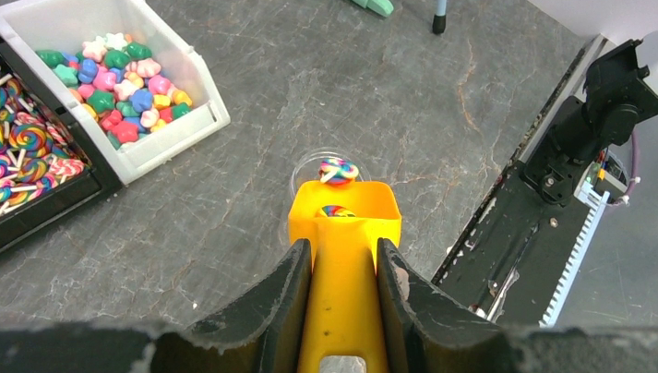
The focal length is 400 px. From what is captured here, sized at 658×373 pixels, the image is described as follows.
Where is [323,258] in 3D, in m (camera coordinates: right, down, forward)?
(-0.002, 0.028, 0.153)

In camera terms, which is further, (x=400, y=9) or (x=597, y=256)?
(x=400, y=9)

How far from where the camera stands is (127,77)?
1.390 feet

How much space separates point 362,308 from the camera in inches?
4.92

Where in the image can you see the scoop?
[345, 222]

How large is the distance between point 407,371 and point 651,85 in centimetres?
48.6

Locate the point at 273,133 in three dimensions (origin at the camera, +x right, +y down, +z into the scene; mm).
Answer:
(-62, -60, 456)

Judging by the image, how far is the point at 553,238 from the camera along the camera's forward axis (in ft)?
1.523

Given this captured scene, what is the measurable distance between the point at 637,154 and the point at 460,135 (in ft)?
0.931

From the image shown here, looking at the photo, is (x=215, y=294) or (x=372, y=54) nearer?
(x=215, y=294)

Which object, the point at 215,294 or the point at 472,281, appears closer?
the point at 215,294

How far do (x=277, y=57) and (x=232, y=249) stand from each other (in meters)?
0.256

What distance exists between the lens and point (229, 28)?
1.690 feet

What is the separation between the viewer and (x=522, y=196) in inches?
19.18

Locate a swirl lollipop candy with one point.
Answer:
(339,169)

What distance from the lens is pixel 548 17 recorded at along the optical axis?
0.685 meters

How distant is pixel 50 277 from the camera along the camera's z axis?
345 mm

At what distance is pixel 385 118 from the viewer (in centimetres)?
50.0

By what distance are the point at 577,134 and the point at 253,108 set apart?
1.321ft
